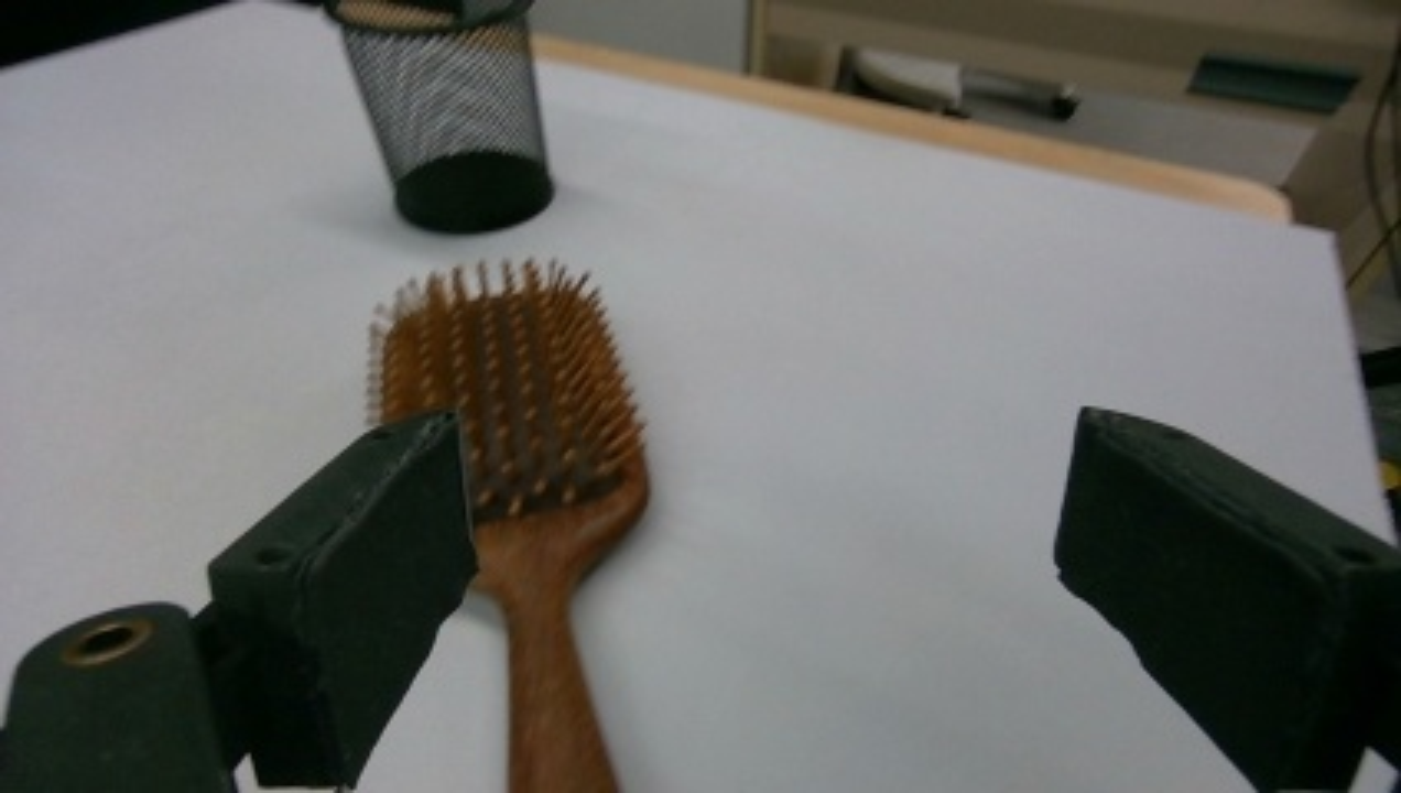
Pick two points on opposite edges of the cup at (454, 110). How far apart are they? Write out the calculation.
Physical size ≈ 7.4 cm
Endpoints: (372, 121), (536, 101)
Size in pixels = √((536 - 372)² + (121 - 101)²) = 165 px
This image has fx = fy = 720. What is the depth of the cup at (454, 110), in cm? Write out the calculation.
Depth = focal length · physical size / size in pixels = 720 · 7.4 / 165 = 32.3 cm
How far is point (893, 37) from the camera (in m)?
1.40
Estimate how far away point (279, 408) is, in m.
0.26
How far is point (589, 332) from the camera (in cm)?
25.8
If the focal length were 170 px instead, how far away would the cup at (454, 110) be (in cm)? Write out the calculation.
Depth = focal length · physical size / size in pixels = 170 · 7.4 / 165 = 7.6 cm
